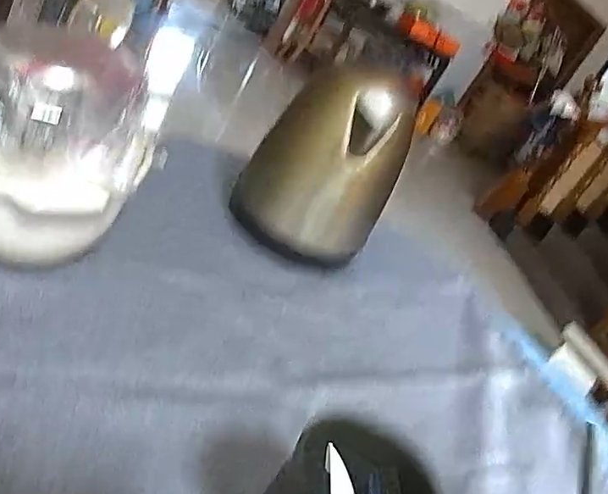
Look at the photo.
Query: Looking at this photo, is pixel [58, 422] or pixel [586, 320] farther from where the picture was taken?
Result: pixel [586, 320]
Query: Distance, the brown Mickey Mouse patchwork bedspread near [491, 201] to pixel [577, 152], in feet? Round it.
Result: can't see any brown Mickey Mouse patchwork bedspread
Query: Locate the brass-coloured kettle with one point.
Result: [327, 176]
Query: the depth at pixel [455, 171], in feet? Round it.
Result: 13
